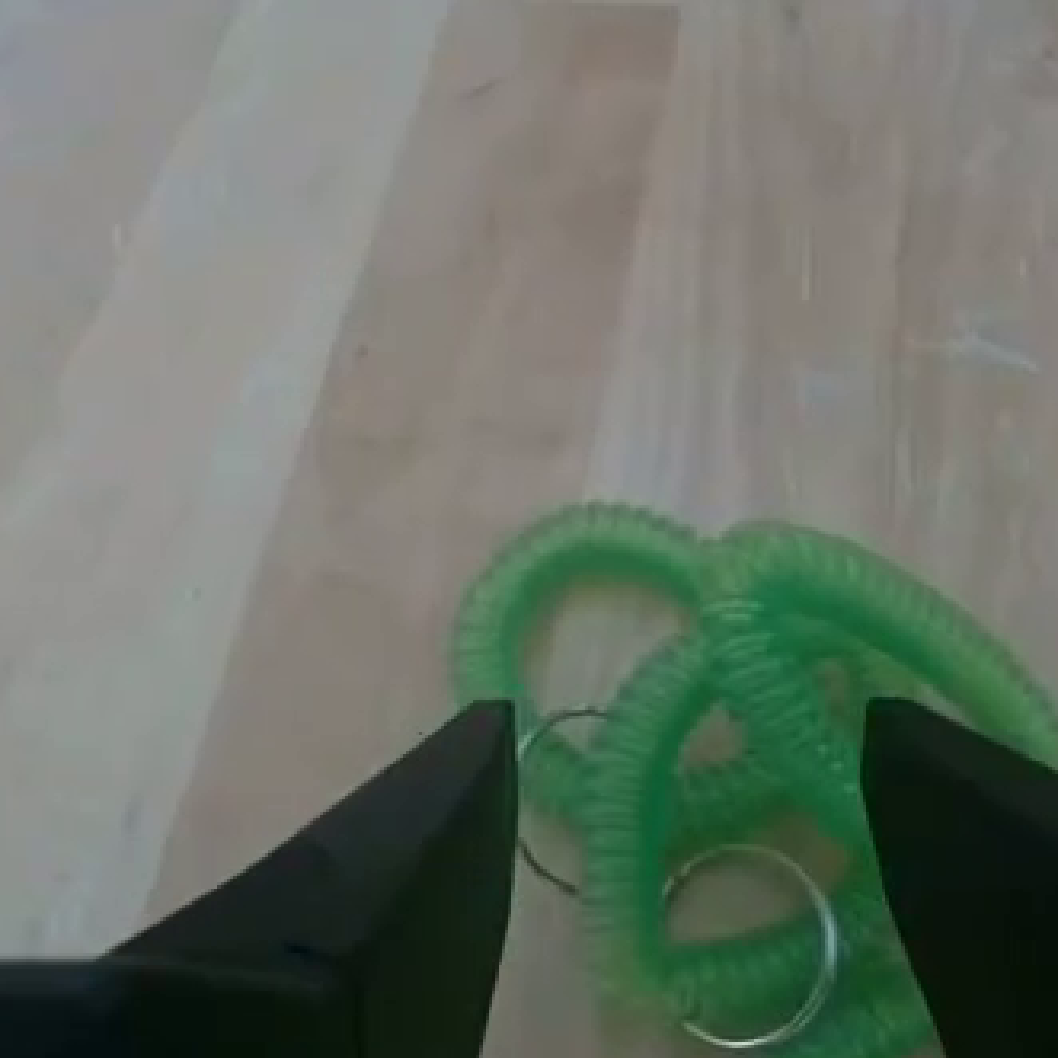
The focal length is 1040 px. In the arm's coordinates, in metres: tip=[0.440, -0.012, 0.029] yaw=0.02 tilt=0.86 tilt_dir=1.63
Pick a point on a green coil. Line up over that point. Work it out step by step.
Green coil: pixel (807, 612)
Where the gripper would land: (674, 788)
Gap right in the picture ≈ 0.017 m
Gap up in the picture ≈ 0.020 m
Picture right, in the arm's axes = (cos(yaw), sin(yaw)) = (cos(0.02), sin(0.02)) = (1.000, 0.020)
Picture up, in the arm's axes = (-sin(yaw), cos(yaw)) = (-0.020, 1.000)
Move = gap right × picture right + gap up × picture up = 0.017 × (1.000, 0.020) + 0.020 × (-0.020, 1.000) = (0.017, 0.020) m
New position = tip + move = (0.440, -0.012) + (0.017, 0.020) = (0.457, 0.008) m
Length of the move = √(0.017² + 0.020²) = 0.026 m
Lined up already (within 0.02 m)? 0.026 ≥ 0.02, so no
